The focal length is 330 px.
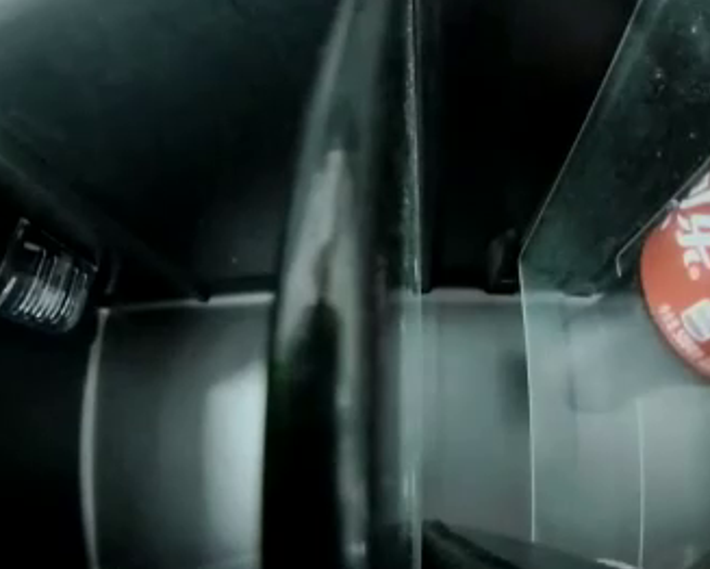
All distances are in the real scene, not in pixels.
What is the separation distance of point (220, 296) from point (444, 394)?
0.213 m

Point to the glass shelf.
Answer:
[350,348]

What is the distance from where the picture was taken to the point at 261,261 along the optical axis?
0.833ft

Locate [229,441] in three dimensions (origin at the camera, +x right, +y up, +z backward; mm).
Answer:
(-108, -124, -246)

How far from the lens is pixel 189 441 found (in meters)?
0.253

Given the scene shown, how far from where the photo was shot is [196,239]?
0.752ft

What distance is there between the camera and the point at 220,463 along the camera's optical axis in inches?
9.47

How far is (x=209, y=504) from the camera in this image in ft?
0.752

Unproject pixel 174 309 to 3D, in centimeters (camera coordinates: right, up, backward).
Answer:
(-17.2, -1.8, -30.4)

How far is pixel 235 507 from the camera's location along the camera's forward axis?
225 mm

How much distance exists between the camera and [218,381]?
10.55 inches

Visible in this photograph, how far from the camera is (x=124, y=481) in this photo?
253 mm

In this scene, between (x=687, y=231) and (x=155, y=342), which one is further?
(x=155, y=342)

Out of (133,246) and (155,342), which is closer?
(133,246)

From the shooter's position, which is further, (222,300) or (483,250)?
(222,300)

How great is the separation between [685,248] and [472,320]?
0.174 metres

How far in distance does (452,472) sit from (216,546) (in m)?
0.209

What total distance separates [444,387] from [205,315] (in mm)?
218
